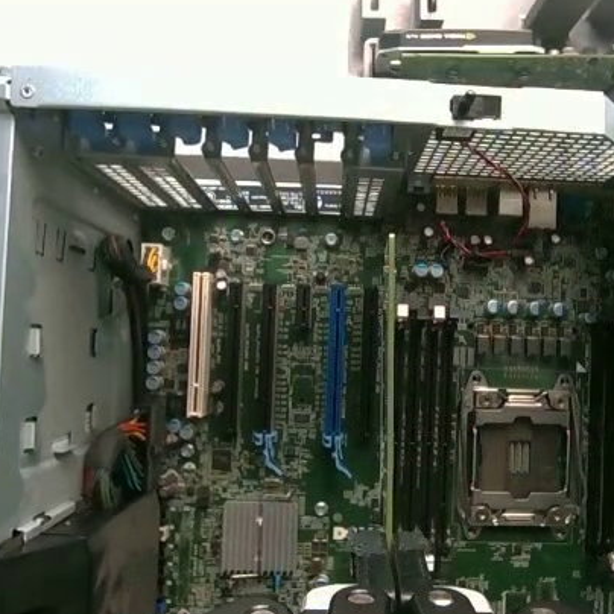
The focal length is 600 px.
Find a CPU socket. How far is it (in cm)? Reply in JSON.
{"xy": [520, 433], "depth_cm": 37.3}
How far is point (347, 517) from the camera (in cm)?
36.9
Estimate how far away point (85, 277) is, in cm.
29.6
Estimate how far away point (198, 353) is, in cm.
35.7
